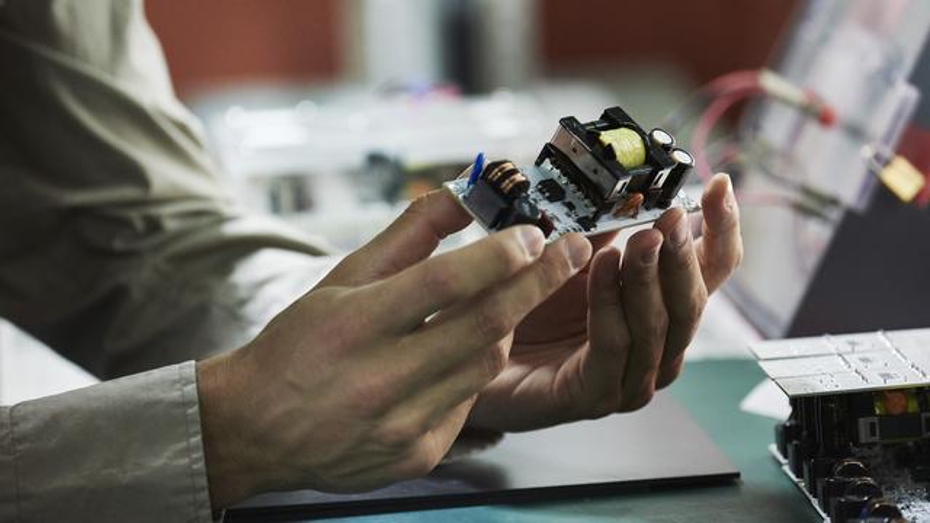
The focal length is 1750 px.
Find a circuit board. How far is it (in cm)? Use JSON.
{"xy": [570, 204], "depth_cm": 65.2}
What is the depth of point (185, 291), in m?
0.83
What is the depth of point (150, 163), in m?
0.86
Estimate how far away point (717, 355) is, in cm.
84.3
